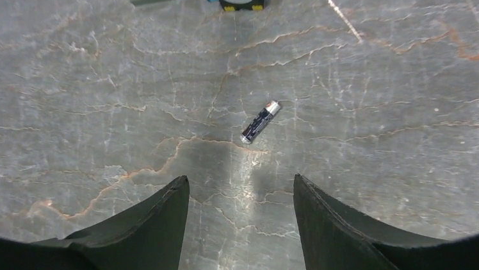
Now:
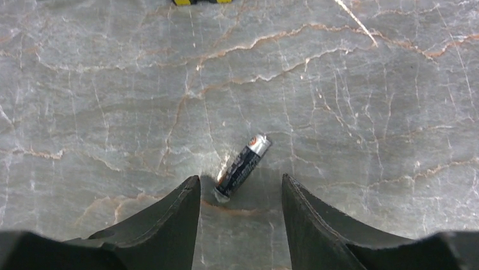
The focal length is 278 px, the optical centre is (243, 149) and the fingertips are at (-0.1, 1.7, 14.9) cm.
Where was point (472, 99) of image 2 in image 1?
[426, 83]
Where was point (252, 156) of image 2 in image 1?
[267, 114]
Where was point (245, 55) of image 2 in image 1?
[269, 47]
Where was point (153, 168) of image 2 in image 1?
[202, 120]
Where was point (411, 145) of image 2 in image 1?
[378, 114]
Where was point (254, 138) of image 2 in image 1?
[269, 103]
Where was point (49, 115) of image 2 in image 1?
[138, 82]
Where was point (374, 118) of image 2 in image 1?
[354, 94]
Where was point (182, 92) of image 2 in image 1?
[225, 70]
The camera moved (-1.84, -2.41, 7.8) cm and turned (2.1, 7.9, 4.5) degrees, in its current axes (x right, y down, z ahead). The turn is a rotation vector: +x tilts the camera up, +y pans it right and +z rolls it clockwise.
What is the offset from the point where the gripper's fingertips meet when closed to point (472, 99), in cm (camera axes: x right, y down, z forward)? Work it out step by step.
In image 1: (426, 83)
Lens distortion: small
Without the rotation = (426, 83) rotated by (-2.1, -7.9, -4.5) degrees = (369, 87)
Shift in x = 369 - 472 = -103 px
Pixels from centre = 369 - 243 = 126 px
Depth = (focal length × move right - pixels from centre × move ahead) / shift = (278 × (-1.84) - 126 × 7.8) / (-103) = (-511.52 - 982.8) / (-103) = -1494.32 / (-103) = 14.5 cm
Right of the camera ≈ 12.1 cm
Down from the camera ≈ -2.7 cm
Offset = (right, down, depth) - fingertips = (12.1, -2.7, 14.5) - (-0.1, 1.7, 14.9) = (12.2, -4.4, -0.4) cm
If I closed now, would that point be between the fingertips? no
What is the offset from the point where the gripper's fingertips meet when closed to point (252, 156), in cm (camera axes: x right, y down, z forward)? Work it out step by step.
In image 1: (267, 114)
Lens distortion: small
Without the rotation = (267, 114) rotated by (-2.1, -7.9, -4.5) degrees = (226, 124)
Shift in y = 124 - 156 = -32 px
Pixels from centre = 124 - 149 = -25 px
Depth = (focal length × move down - pixels from centre × move ahead) / shift = (278 × (-2.41) - (-25) × 7.8) / (-32) = (-669.98 - (-195)) / (-32) = -474.98 / (-32) = 14.8 cm
Right of the camera = (x - centre x) × depth / focal length = (252 - 243) × 14.8 / 278 = 0.5 cm
Down from the camera = (y - centre y) × depth / focal length = (156 - 149) × 14.8 / 278 = 0.4 cm
Offset = (right, down, depth) - fingertips = (0.5, 0.4, 14.8) - (-0.1, 1.7, 14.9) = (0.6, -1.3, -0.1) cm
If I closed now, would that point be between the fingertips? maybe
